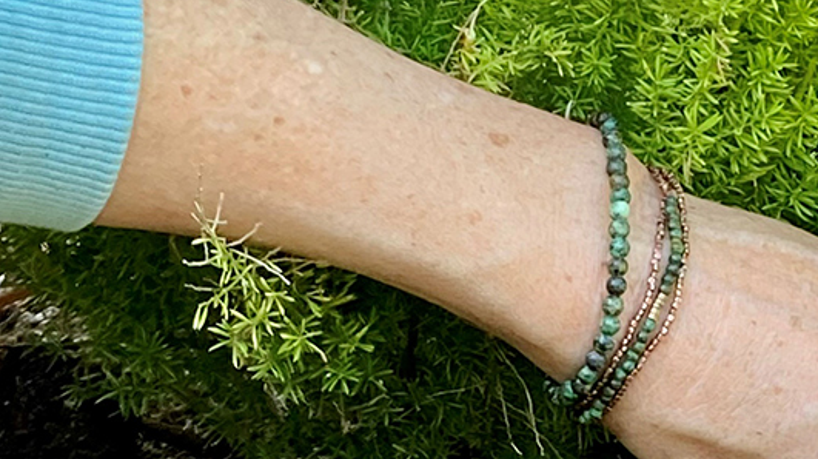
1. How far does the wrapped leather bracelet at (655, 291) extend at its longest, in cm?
6.4 cm
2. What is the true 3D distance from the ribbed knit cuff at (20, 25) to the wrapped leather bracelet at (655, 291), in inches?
6.6 in
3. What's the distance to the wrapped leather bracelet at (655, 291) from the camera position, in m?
0.646 m
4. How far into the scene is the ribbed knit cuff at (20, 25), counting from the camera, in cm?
59.9 cm
